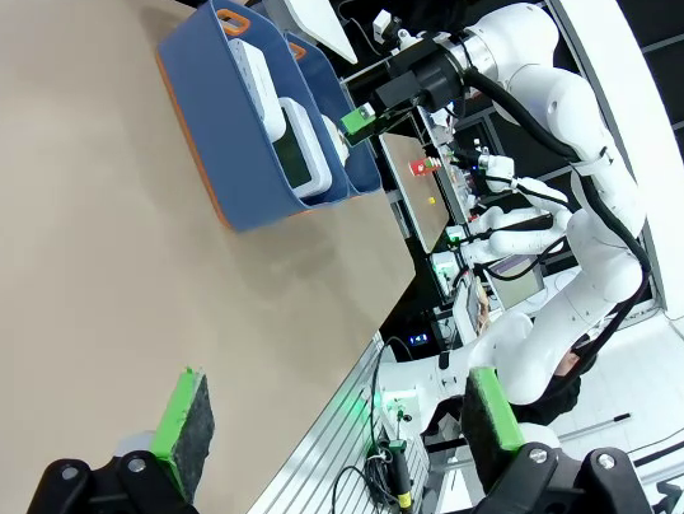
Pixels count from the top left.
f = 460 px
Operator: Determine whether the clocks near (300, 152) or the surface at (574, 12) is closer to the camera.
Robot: the clocks near (300, 152)
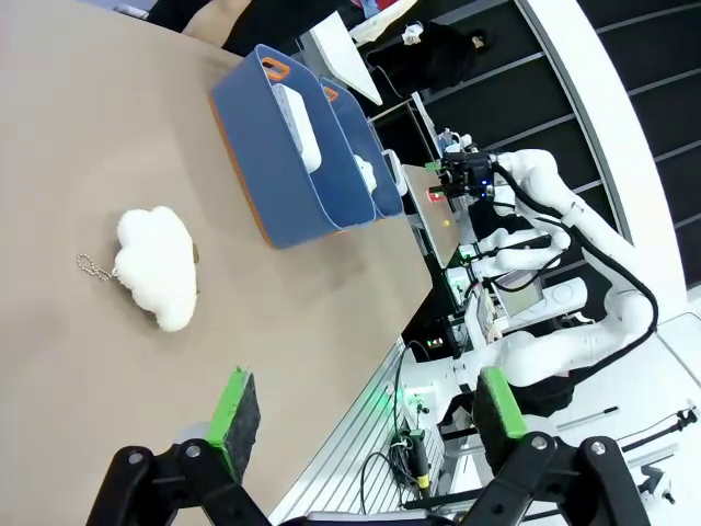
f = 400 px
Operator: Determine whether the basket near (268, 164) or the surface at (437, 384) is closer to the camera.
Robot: the basket near (268, 164)
